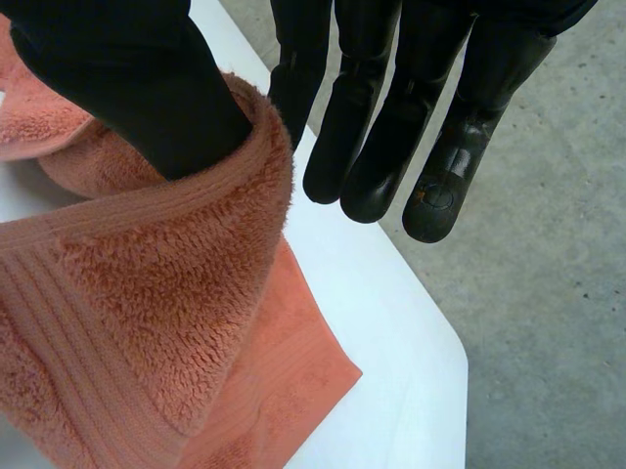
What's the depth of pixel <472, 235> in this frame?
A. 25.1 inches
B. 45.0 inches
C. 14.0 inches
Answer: A.
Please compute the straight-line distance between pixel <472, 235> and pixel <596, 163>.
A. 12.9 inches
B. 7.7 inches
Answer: B.
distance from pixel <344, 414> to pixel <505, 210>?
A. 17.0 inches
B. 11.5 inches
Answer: A.
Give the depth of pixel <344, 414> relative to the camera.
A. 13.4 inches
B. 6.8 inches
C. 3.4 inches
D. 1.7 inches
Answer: A.
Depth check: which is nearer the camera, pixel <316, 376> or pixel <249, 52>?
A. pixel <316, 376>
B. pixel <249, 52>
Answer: A.
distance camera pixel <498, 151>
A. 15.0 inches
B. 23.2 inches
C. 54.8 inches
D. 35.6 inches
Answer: B.
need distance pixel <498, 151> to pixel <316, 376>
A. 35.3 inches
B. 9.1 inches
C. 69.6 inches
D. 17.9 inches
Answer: D.
